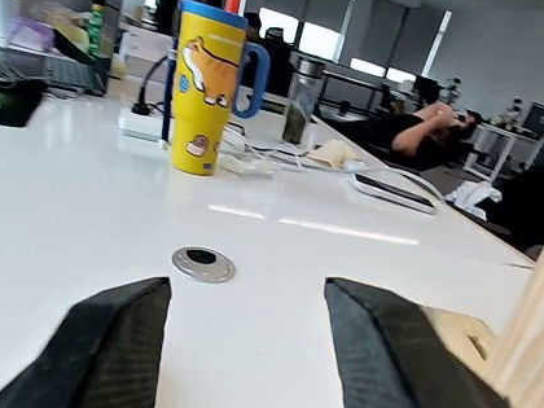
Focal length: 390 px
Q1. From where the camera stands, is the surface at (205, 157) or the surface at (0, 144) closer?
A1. the surface at (0, 144)

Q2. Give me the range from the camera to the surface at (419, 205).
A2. 757 mm

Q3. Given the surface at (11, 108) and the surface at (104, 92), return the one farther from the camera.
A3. the surface at (104, 92)

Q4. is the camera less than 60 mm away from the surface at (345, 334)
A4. nope

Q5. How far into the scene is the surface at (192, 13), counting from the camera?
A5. 533 mm

